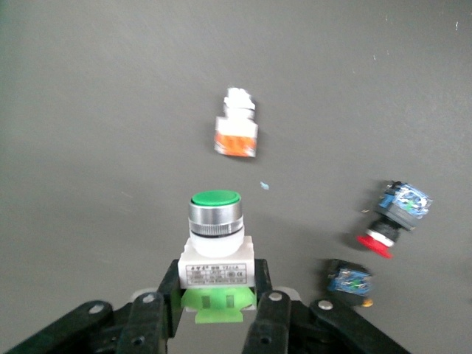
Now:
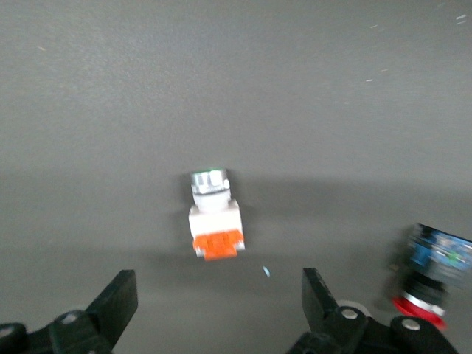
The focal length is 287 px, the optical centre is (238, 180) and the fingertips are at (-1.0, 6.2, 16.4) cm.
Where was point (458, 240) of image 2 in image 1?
[416, 192]
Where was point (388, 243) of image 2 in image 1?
[363, 190]
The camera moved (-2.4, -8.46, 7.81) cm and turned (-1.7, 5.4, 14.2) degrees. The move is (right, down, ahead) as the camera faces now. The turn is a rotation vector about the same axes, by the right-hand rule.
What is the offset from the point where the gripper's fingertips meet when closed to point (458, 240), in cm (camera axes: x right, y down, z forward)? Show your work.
Same point in image 1: (416, 192)
Lens distortion: small
Corrected for the turn = (416, 192) rotated by (1.7, -5.4, -14.2) degrees = (378, 145)
Shift in y = 145 - 240 = -95 px
Pixels from centre = 145 - 180 = -35 px
Depth = (focal length * move down - pixels from centre * move ahead) / shift = (287 * (-8.46) - (-35) * 7.81) / (-95) = (-2428.02 - (-273.35)) / (-95) = -2154.67 / (-95) = 22.7 cm
Right of the camera ~ 17.6 cm
Down from the camera ~ 4.9 cm
From the fingertips = (right, down, depth) - fingertips = (17.6, 4.9, 22.7) - (-1.0, 6.2, 16.4) = (18.6, -1.3, 6.3) cm
Between the fingers? no
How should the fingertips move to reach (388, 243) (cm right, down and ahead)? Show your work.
Same point in image 1: (363, 190)
Lens distortion: small
Corrected for the turn = (363, 190) rotated by (1.7, -5.4, -14.2) degrees = (330, 155)
Shift in y = 155 - 243 = -88 px
Pixels from centre = 155 - 180 = -25 px
Depth = (focal length * move down - pixels from centre * move ahead) / shift = (287 * (-8.46) - (-25) * 7.81) / (-88) = (-2428.02 - (-195.25)) / (-88) = -2232.77 / (-88) = 25.4 cm
Right of the camera ~ 13.4 cm
Down from the camera ~ 5.7 cm
From the fingertips = (right, down, depth) - fingertips = (13.4, 5.7, 25.4) - (-1.0, 6.2, 16.4) = (14.4, -0.5, 9.0) cm
Between the fingers? no
